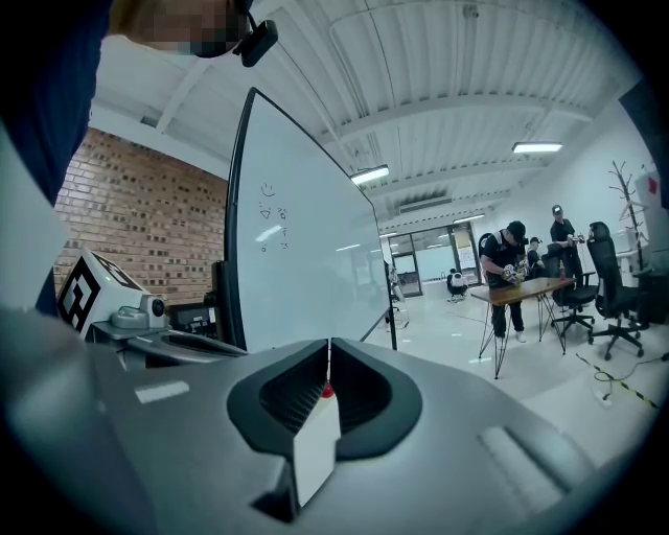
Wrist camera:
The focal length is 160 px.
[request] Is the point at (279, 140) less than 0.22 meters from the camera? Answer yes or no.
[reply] No.
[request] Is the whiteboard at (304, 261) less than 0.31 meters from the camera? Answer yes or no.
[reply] No.
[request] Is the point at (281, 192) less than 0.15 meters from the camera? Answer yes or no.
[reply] No.
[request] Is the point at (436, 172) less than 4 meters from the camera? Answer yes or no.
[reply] Yes.
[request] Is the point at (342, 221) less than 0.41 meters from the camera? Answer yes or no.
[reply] No.
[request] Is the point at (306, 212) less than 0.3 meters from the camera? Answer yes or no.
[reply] No.
